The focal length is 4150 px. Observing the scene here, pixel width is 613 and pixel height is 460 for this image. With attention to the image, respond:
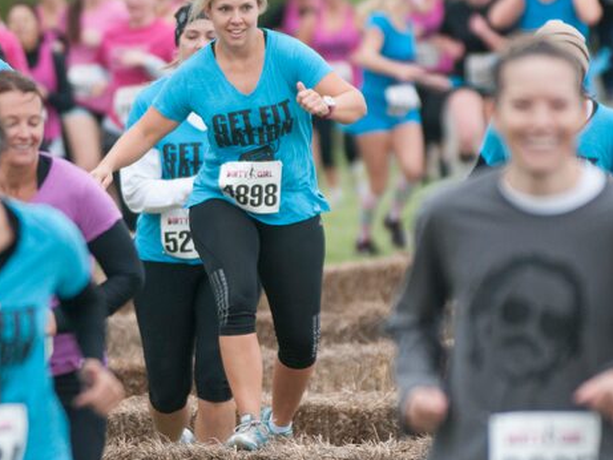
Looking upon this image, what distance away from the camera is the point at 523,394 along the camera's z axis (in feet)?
30.7

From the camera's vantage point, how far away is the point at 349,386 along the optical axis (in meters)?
21.8

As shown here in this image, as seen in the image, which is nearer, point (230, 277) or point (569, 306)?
point (569, 306)

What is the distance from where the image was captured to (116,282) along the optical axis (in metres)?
12.3

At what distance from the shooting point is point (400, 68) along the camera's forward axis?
31.5 metres

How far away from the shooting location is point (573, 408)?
933cm

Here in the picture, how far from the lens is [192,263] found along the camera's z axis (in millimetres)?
17108

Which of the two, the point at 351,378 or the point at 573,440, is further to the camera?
the point at 351,378

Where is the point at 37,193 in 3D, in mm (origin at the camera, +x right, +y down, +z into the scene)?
(-801, -109, 12373)

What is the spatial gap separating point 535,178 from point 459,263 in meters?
0.29

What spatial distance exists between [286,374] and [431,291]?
733 cm

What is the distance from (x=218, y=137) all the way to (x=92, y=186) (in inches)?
157

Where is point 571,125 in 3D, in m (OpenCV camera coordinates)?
(0.60, -0.24, 9.36)

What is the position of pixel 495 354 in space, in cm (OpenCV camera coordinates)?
(43, 28, 938)

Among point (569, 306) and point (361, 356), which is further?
point (361, 356)

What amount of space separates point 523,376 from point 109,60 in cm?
1980

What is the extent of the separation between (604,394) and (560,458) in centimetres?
31

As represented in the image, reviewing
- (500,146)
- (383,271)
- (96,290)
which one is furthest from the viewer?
(383,271)

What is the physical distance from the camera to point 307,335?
16734 millimetres

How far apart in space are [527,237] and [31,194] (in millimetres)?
3426

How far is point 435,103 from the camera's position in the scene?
40.1 metres

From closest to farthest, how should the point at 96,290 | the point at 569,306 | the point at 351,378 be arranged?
the point at 569,306
the point at 96,290
the point at 351,378

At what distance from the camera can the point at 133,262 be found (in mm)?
12452
